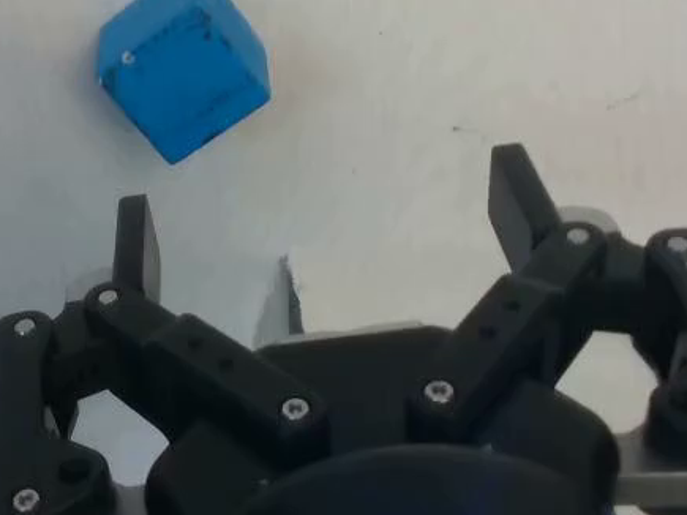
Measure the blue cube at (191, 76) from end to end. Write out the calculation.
Physical size ≈ 6.6 cm
Edge pixels: (134, 0), (230, 127)
Size in the image = sqrt((230 - 134)^2 + (127 - 0)^2) = 159 px
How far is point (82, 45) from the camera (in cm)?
41.0
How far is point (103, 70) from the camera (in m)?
0.366
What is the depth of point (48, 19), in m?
0.403
